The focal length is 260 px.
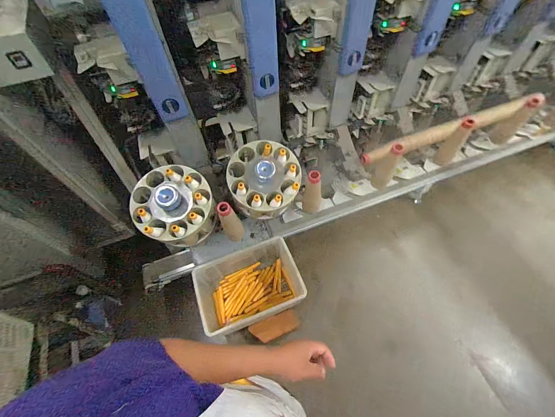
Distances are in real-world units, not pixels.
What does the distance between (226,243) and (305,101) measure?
2.688 ft

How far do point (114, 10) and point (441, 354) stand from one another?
1644mm

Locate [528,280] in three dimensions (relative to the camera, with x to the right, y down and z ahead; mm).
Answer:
(1667, 481, 1726)

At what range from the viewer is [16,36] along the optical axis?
68.0cm

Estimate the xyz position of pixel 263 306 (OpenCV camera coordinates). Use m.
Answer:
(-0.078, 0.540, 1.425)

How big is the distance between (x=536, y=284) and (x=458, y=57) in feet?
5.20

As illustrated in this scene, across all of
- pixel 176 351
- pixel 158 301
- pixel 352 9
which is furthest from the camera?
pixel 158 301

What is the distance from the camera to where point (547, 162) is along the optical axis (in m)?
1.87

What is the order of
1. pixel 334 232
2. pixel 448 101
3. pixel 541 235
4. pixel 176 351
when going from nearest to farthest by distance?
pixel 176 351 → pixel 448 101 → pixel 334 232 → pixel 541 235

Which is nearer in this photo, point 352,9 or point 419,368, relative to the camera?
point 352,9

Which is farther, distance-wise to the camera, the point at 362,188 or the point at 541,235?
the point at 541,235

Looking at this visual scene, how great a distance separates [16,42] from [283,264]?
53.82 inches

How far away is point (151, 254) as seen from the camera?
4.245 feet

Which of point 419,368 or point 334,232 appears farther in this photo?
point 334,232

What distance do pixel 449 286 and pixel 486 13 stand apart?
1.33m

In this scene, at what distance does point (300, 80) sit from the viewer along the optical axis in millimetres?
1020

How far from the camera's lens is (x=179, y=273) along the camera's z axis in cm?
138.0

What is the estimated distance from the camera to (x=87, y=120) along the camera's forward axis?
961 millimetres

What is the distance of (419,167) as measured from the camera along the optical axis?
5.281 feet

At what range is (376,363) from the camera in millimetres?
1211

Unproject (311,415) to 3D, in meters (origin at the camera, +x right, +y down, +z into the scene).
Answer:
(0.157, 0.958, 1.202)

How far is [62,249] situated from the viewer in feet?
3.00

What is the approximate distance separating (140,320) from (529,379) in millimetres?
1925
